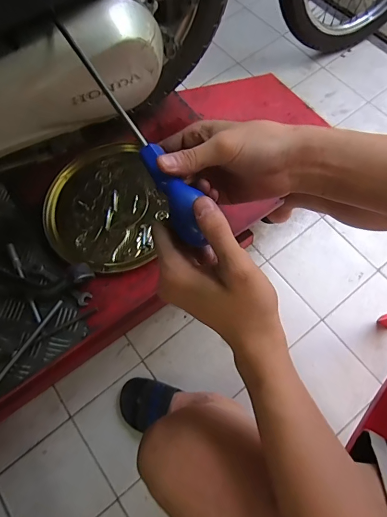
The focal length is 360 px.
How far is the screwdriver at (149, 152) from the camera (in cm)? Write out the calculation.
Opposite edges: (61, 22), (189, 247)
Real size parallel to the image plane: about 22.1 cm
Apparent size = sqrt((189 - 61)^2 + (247 - 22)^2) = 259 px
Depth = focal length * real size / apparent size = 360 * 22.1 / 259 = 30.7 cm
